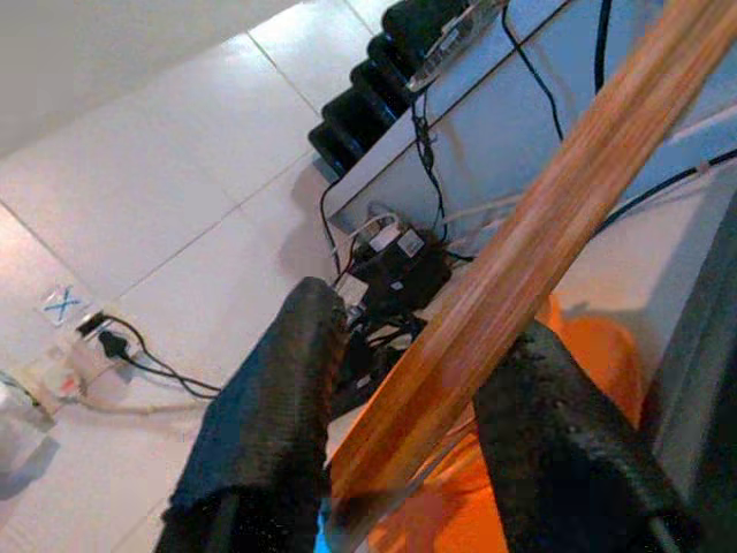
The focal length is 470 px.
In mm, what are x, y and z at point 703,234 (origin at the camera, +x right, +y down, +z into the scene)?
(260, -27, 354)

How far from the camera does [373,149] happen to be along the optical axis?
0.687 m

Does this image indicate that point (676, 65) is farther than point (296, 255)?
No

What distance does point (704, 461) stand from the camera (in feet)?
0.732

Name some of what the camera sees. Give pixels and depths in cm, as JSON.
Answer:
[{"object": "wooden handle", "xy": [541, 230], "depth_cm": 7.9}]

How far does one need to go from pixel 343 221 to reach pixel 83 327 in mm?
480

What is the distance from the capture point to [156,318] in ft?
2.434

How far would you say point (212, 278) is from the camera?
79.8 centimetres

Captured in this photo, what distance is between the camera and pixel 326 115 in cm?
78.0

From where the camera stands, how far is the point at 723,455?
8.86 inches

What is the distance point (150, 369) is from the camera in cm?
72.4

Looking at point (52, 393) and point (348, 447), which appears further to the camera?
point (52, 393)

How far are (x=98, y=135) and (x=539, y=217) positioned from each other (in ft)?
2.875

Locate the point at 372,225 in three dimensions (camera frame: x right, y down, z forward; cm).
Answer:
(0.7, -8.0, 82.7)

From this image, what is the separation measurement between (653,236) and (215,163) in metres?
0.714

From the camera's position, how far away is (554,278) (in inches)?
3.03

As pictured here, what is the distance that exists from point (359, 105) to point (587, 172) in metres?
0.741

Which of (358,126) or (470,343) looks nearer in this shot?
(470,343)
